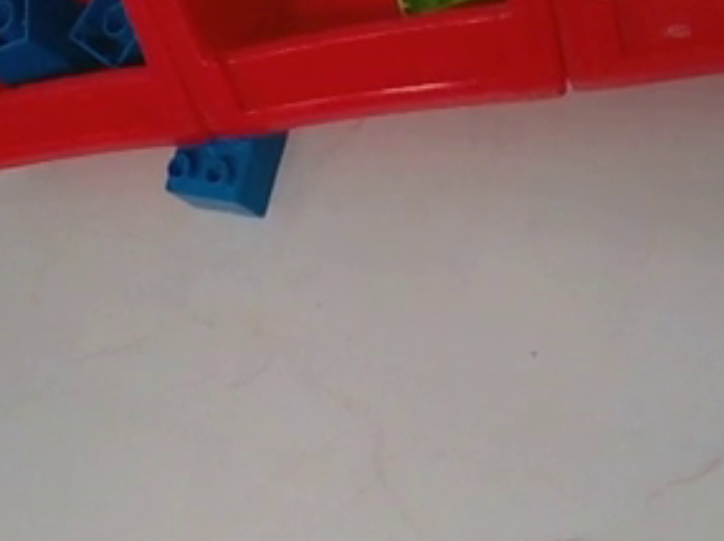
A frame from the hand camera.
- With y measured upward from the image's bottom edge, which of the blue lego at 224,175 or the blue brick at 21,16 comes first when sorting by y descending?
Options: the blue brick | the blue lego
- the blue brick
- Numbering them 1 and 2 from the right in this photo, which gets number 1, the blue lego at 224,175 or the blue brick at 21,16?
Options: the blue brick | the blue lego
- the blue lego
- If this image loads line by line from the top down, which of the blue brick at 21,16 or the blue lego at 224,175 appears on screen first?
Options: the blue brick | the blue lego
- the blue brick
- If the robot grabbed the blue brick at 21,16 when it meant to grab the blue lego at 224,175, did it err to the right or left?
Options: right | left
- left
